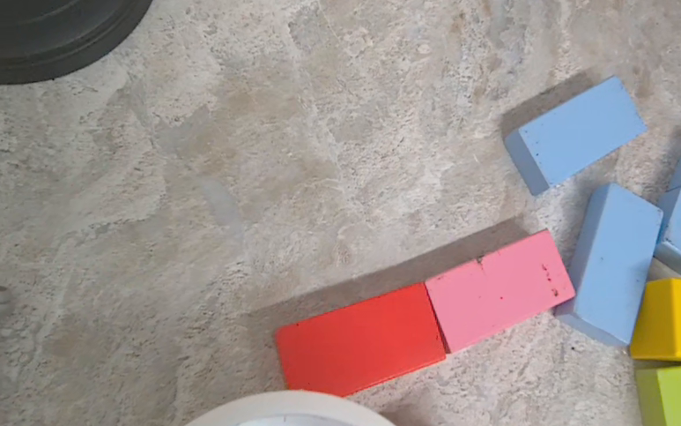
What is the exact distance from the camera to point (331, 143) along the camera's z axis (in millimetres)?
244

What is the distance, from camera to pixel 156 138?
0.765 ft

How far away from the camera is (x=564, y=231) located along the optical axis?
0.253 metres

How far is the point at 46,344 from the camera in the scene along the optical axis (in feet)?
0.695

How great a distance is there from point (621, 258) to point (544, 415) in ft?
0.225

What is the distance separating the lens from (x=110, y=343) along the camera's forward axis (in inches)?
8.46

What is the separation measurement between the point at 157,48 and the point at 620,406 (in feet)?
0.769

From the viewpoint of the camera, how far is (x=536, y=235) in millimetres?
234

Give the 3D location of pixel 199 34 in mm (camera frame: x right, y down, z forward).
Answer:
(-57, -68, 245)

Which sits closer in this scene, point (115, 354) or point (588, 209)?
point (115, 354)

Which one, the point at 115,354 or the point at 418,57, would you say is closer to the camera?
the point at 115,354

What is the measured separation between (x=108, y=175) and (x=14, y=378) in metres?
0.071

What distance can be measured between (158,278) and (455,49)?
0.509 ft

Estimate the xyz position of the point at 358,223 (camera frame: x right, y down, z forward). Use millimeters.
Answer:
(8, 4, 238)

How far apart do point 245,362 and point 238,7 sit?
0.445 feet

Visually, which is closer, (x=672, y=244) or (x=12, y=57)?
(x=12, y=57)

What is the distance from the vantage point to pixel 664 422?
22.7 centimetres

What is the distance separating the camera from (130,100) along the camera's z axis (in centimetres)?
23.5

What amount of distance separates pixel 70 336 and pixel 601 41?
26.0 centimetres

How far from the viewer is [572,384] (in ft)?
0.779

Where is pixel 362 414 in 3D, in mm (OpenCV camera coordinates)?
(7, 52, 162)
